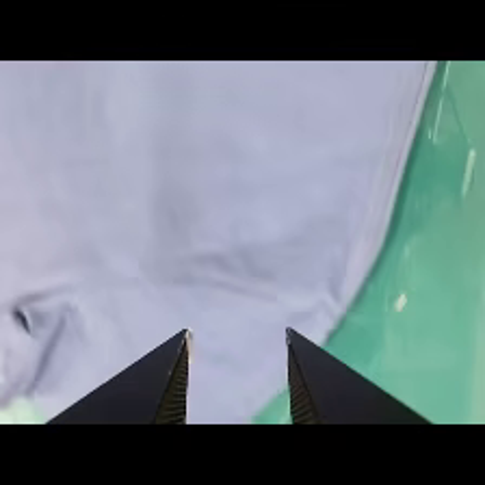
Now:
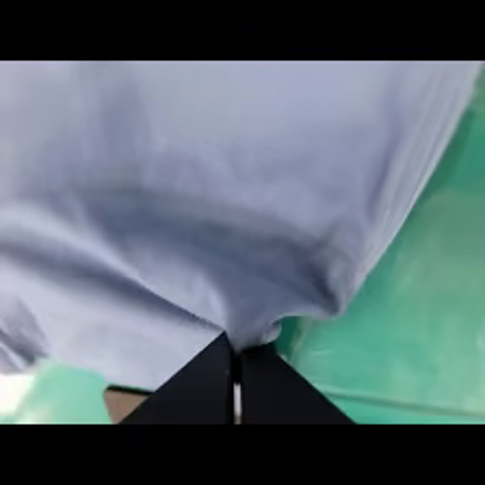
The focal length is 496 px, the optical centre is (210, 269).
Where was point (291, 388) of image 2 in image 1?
on the gripper
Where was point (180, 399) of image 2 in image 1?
on the gripper
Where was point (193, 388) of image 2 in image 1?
on the gripper
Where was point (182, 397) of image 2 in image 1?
on the gripper
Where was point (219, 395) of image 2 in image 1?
on the gripper
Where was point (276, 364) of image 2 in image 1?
on the gripper
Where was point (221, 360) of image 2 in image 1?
on the gripper
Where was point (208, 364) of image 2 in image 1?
on the gripper
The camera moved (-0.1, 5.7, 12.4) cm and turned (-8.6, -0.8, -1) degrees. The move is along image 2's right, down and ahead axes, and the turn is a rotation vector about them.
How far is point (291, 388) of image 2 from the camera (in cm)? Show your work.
Same point in image 1: it moves with the camera, so can't triangulate
Depth ≈ 11.9 cm
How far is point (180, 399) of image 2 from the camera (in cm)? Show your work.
Same point in image 1: it moves with the camera, so can't triangulate
Depth ≈ 11.5 cm
